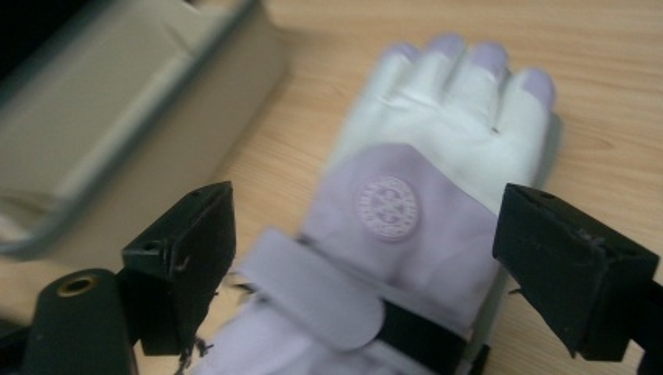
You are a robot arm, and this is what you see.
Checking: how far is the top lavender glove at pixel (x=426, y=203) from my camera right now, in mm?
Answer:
149 millimeters
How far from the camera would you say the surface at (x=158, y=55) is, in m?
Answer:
0.389 meters
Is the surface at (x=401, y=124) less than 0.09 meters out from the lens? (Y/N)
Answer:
N
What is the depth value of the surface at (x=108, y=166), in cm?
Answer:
19.9 centimeters
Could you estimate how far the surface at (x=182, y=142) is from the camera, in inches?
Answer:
9.5 inches
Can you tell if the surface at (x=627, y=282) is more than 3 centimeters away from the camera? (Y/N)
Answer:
Y
